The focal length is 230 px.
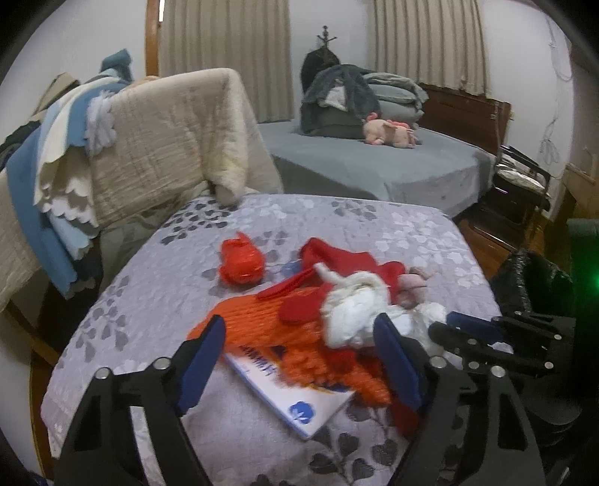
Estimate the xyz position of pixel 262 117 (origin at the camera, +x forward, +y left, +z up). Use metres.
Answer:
(2.204, 0.409, 1.540)

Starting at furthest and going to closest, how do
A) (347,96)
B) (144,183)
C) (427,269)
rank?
(347,96)
(144,183)
(427,269)

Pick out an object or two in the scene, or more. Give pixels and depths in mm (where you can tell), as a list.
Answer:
- pink plush toy (389,135): 1042 mm
- grey bed (374,165): 732 mm
- white box (300,396): 140 mm
- red plastic ball (242,264): 251 mm
- dark folding chair (520,187)

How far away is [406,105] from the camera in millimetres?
1069

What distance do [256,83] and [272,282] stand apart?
8.296 ft

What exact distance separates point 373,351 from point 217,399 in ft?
0.45

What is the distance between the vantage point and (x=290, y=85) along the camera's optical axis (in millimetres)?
2125

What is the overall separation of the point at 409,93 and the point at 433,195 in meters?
0.76

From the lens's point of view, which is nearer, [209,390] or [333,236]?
[209,390]

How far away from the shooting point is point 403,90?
1031 millimetres

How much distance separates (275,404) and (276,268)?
182 millimetres

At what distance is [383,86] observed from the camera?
1.07 meters

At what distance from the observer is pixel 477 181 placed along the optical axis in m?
1.16

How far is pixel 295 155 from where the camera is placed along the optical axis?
911 millimetres

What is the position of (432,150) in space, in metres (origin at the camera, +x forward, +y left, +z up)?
(1.101, -0.796, 0.630)

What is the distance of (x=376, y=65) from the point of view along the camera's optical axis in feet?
6.44

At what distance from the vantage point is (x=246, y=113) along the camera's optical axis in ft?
1.42

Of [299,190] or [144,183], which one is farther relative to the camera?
[299,190]
